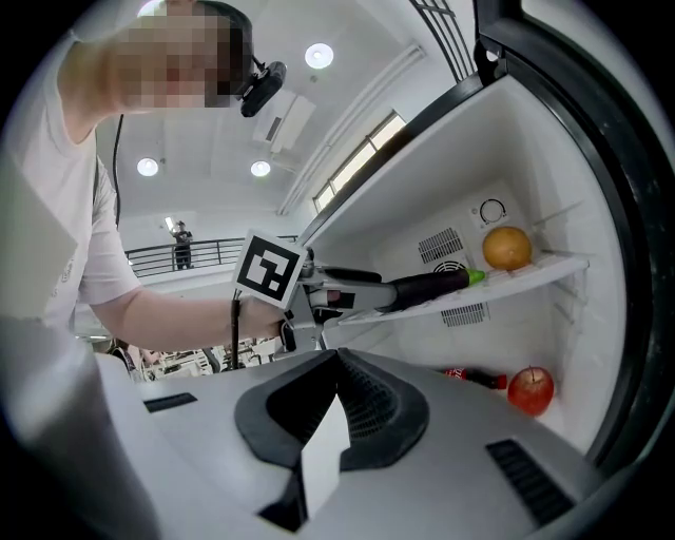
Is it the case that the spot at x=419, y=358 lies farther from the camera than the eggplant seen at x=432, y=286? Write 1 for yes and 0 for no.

1

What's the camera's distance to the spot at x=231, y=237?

Approximately 4.01 meters.

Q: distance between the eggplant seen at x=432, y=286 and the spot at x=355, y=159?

Approximately 4.50 meters.

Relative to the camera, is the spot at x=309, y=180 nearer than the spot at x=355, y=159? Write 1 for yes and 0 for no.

0

